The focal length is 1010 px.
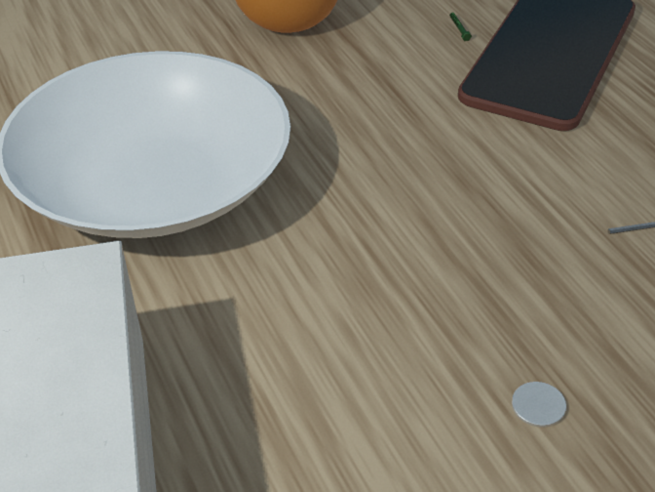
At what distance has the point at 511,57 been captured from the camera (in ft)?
2.113

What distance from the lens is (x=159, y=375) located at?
0.472m

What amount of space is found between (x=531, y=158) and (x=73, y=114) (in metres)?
0.267

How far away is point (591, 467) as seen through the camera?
431mm

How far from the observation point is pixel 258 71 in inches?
25.61

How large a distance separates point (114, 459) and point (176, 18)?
0.413 m

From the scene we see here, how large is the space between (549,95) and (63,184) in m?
0.292

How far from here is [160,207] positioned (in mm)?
551

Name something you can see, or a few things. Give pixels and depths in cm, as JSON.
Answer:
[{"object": "bowl", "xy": [143, 143], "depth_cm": 59.1}, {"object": "coin", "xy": [538, 404], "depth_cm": 45.3}]

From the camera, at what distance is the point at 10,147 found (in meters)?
0.546

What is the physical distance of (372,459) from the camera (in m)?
0.436

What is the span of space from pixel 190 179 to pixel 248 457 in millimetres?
188

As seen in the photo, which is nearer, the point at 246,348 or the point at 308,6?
the point at 246,348

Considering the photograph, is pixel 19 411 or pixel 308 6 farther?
pixel 308 6

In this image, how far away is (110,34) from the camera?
0.685m

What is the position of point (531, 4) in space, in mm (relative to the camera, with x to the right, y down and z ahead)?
(141, -166, 690)

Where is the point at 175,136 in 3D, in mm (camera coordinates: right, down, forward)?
(-89, -65, 596)

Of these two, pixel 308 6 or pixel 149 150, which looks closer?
pixel 149 150
